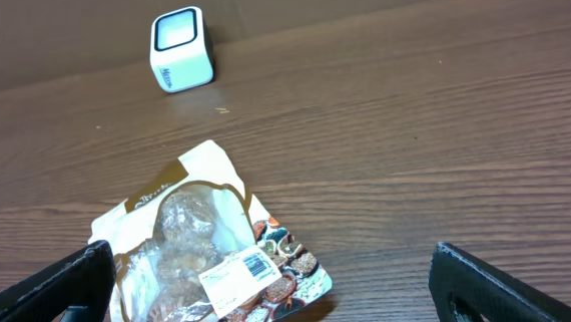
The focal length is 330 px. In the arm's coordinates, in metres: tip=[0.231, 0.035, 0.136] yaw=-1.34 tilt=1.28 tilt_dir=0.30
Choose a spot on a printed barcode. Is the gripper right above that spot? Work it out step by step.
Printed barcode: pixel (258, 267)
Where the gripper would land: below the image
Gap right in the image: about -0.039 m
Gap up in the image: about 0.062 m
Image right, in the arm's axes = (cos(yaw), sin(yaw)) = (cos(-1.34), sin(-1.34)) = (0.229, -0.973)
Image up, in the arm's axes = (-sin(yaw), cos(yaw)) = (0.973, 0.229)
Move = gap right * image right + gap up * image up = -0.039 * (0.229, -0.973) + 0.062 * (0.973, 0.229) = (0.051, 0.052) m
Goal = tip + move = (0.231, 0.035) + (0.051, 0.052) = (0.282, 0.087) m
Distance to move = sqrt(0.051^2 + 0.052^2) = 0.073 m
Lined up (within 0.02 m)? 0.073 >= 0.02, so no
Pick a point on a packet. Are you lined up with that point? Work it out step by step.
Packet: pixel (214, 265)
Where the gripper would land: below the image
Gap right in the image: about -0.074 m
Gap up in the image: about 0.070 m
Image right, in the arm's axes = (cos(yaw), sin(yaw)) = (cos(-1.34), sin(-1.34)) = (0.229, -0.973)
Image up, in the arm's axes = (-sin(yaw), cos(yaw)) = (0.973, 0.229)
Move = gap right * image right + gap up * image up = -0.074 * (0.229, -0.973) + 0.070 * (0.973, 0.229) = (0.051, 0.088) m
Goal = tip + move = (0.231, 0.035) + (0.051, 0.088) = (0.282, 0.123) m
Distance to move = sqrt(0.051^2 + 0.088^2) = 0.102 m
Lined up (within 0.02 m)? 0.102 >= 0.02, so no
